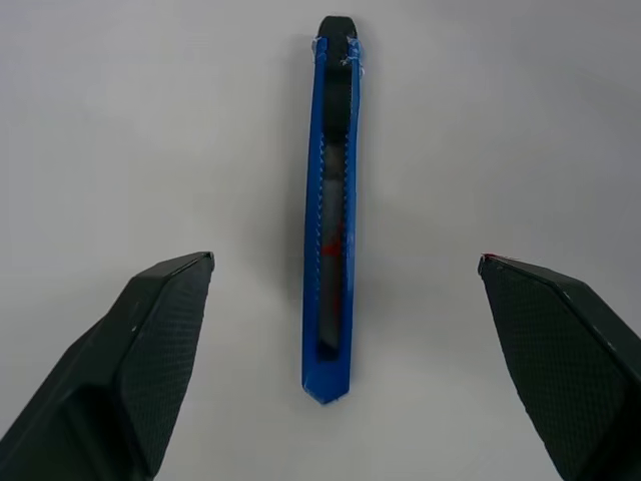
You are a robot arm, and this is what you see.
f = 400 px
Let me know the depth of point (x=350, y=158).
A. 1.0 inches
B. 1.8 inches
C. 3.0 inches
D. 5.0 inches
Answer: D
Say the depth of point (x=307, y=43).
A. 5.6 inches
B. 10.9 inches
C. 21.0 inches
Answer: A
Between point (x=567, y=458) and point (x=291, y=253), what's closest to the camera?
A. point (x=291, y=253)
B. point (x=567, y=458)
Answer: B
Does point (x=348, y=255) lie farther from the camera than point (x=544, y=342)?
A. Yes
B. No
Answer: A
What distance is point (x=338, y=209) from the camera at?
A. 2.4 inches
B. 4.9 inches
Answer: B
